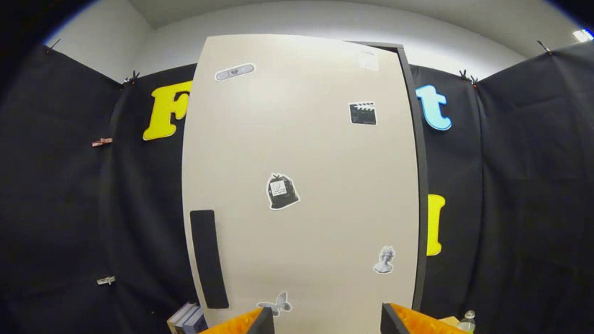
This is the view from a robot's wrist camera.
what is distance of the point at (396, 81) to the camera
37.8 centimeters
Compared with the point at (161, 155), is the small bottle at pixel (469, 321) closer to the camera?
yes
What's the depth of the point at (495, 210) in this frame?
80.2 centimeters
